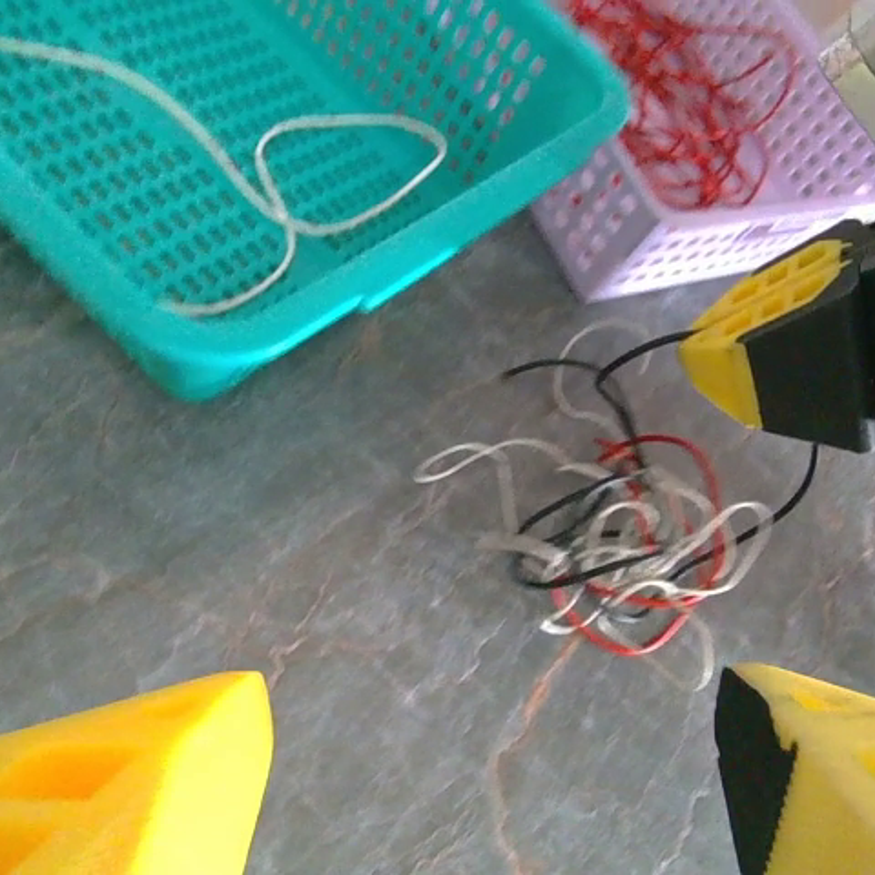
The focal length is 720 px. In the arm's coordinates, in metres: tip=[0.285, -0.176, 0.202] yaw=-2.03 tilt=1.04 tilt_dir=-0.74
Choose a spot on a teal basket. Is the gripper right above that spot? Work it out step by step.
Teal basket: at (416, 256)
Where the gripper would land: (259, 794)
Error right in the image ~ 0.009 m
Error up in the image ~ 0.153 m
Image right, in the arm's axes = (cos(yaw), sin(yaw)) = (cos(-2.03), sin(-2.03)) = (-0.443, -0.896)
Image up, in the arm's axes = (-sin(yaw), cos(yaw)) = (0.896, -0.443)
Move = error right * image right + error up * image up = 0.009 * (-0.443, -0.896) + 0.153 * (0.896, -0.443) = (0.133, -0.076) m
Goal = tip + move = (0.285, -0.176) + (0.133, -0.076) = (0.418, -0.252) m
Distance to move = sqrt(0.133**2 + (-0.076)**2) = 0.153 m
Lined up (within 0.02 m)? 0.153 >= 0.02, so no
